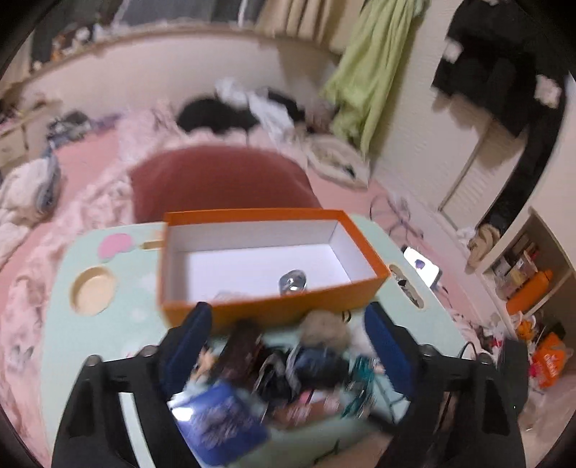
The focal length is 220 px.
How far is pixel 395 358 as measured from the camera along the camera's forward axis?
72 mm

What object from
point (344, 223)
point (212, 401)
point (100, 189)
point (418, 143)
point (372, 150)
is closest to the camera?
point (212, 401)

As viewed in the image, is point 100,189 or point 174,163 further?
point 100,189

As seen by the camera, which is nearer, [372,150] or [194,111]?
[194,111]

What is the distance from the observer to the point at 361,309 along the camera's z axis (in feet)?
0.90

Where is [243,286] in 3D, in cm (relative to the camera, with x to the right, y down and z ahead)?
(-5.4, 5.0, 26.1)

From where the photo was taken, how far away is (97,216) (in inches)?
14.81

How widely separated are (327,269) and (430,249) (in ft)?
2.10

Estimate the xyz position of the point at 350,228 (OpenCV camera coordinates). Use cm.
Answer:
(8.7, -2.3, 30.1)

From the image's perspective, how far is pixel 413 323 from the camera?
269 mm

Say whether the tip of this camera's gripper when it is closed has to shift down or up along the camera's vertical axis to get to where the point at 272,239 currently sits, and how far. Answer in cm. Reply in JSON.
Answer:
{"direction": "up", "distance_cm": 4.3}

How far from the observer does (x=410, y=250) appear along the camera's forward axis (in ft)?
1.97

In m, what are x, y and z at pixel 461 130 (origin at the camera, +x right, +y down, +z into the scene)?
(0.647, -0.425, 0.551)

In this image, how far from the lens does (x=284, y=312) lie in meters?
0.21

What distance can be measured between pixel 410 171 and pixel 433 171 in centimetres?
12.4

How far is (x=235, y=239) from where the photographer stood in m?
0.28

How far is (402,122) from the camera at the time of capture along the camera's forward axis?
2.615 feet

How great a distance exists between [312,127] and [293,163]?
0.86 m

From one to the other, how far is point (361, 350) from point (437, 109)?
92.9 centimetres

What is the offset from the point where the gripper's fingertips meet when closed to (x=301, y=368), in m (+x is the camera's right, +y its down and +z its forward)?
(0.012, 0.069, 0.036)

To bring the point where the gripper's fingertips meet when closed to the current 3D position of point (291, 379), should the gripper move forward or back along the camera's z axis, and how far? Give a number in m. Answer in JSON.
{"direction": "forward", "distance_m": 0.032}

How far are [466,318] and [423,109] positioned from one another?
822mm

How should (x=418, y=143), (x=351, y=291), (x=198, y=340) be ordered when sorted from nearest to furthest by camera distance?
(x=198, y=340)
(x=351, y=291)
(x=418, y=143)

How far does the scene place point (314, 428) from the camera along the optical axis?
0.15m

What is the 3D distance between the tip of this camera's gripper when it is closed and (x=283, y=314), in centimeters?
8.6

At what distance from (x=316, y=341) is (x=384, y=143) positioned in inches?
40.95
